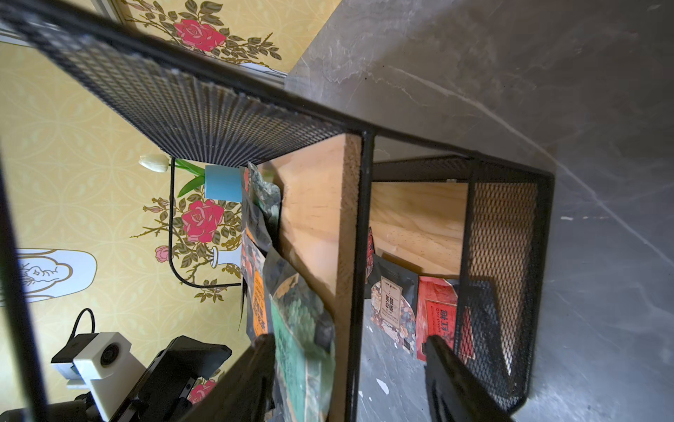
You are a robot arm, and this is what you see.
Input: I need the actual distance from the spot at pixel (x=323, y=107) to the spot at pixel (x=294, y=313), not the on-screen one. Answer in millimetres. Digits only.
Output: 82
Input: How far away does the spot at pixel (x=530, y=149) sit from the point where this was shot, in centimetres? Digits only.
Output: 17.9
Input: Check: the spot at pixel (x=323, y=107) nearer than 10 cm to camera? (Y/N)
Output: Y.
